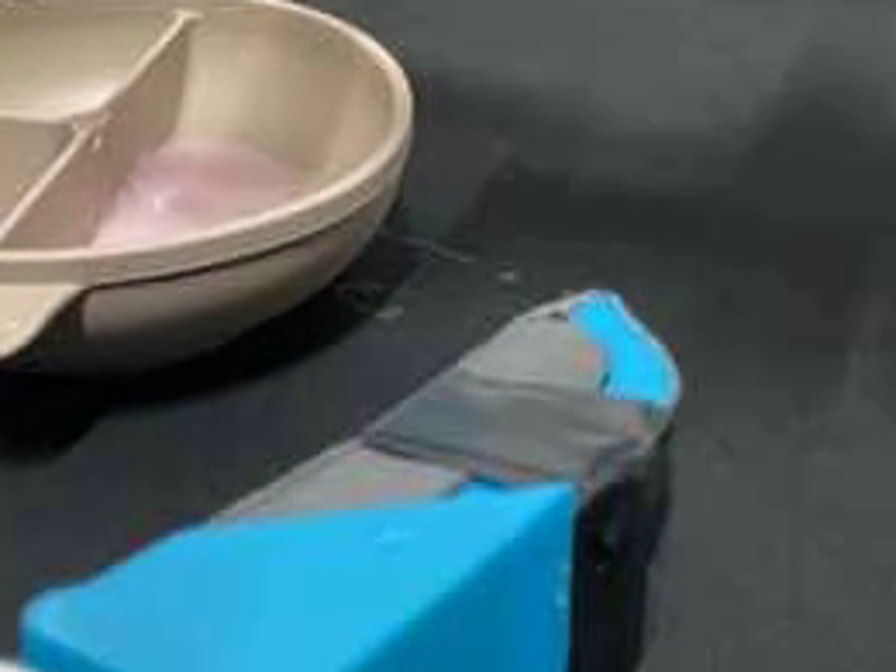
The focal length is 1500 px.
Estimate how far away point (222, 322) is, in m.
0.36
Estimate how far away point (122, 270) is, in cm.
33.5
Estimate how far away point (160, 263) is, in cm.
33.9
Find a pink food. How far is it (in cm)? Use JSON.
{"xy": [191, 187], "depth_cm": 43.0}
